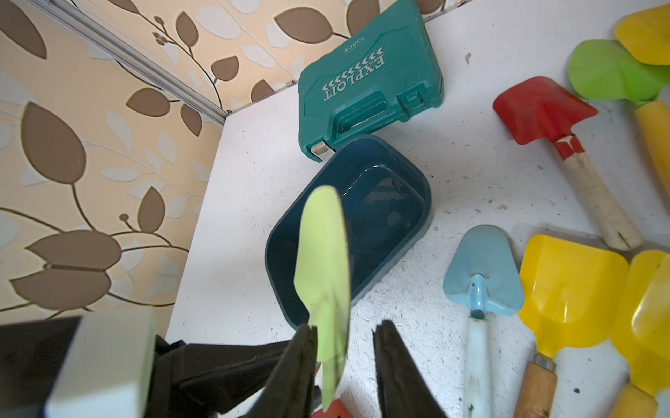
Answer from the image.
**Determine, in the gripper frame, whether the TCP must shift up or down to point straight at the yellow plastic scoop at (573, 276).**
down

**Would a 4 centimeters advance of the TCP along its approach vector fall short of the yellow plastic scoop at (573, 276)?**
yep

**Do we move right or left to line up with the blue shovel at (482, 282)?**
right

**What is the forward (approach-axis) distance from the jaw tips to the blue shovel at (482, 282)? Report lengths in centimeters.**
11.9 centimeters

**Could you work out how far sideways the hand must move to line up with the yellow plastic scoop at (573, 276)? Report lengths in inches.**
right 8.2 inches

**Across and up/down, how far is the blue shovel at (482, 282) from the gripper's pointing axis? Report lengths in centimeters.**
right 14.3 centimeters, then down 8.5 centimeters

